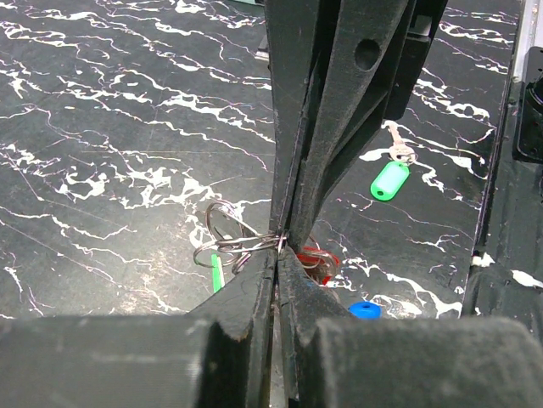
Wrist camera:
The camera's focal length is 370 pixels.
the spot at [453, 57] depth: 44.4 cm.
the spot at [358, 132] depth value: 16.9 cm.
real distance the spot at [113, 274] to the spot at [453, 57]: 44.7 cm.
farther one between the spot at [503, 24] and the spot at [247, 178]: The spot at [503, 24].
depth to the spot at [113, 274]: 28.2 cm.
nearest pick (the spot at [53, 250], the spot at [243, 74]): The spot at [53, 250].
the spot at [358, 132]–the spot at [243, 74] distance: 28.4 cm.
